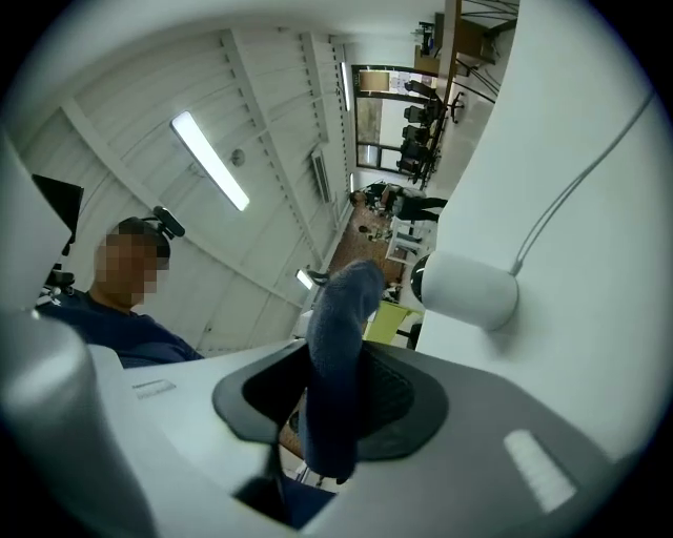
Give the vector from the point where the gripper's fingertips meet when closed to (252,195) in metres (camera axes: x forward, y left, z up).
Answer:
(2.111, 1.243, 1.115)

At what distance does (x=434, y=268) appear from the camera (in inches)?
5.79

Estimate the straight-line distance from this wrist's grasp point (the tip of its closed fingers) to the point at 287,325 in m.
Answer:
5.23

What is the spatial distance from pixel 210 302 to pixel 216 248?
875 mm

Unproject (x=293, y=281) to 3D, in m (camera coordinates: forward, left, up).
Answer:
(4.350, 1.101, -0.468)

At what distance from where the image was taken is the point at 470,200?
272 millimetres

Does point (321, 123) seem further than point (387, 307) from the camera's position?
Yes

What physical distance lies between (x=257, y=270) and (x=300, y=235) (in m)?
1.55

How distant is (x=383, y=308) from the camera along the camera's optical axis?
6.979ft

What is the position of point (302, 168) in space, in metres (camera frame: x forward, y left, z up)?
(3.165, 0.683, 2.100)

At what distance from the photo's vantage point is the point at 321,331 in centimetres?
8.3

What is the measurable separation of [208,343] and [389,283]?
4.62 meters

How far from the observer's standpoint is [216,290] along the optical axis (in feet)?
6.69

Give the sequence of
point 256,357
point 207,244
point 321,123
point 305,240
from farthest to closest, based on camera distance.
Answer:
point 305,240 > point 321,123 > point 207,244 > point 256,357

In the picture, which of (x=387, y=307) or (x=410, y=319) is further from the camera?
(x=410, y=319)

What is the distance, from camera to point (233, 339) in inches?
103.46

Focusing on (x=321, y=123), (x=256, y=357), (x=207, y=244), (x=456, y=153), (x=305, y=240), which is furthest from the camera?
(x=305, y=240)

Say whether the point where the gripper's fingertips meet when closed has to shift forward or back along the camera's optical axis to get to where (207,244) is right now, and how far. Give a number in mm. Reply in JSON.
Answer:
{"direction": "forward", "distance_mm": 1500}

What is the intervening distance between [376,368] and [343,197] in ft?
18.29

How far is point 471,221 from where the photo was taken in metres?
0.26

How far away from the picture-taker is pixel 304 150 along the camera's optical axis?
117.17 inches

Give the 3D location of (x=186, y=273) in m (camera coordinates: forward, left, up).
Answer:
(1.543, 1.793, -0.116)

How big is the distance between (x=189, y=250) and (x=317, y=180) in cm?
337.3

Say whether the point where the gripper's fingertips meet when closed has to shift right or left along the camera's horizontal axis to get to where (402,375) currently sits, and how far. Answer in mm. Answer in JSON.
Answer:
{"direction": "right", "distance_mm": 41}

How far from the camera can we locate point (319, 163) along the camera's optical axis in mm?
3137

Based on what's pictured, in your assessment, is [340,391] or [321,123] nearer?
[340,391]

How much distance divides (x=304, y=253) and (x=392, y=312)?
10.103 ft
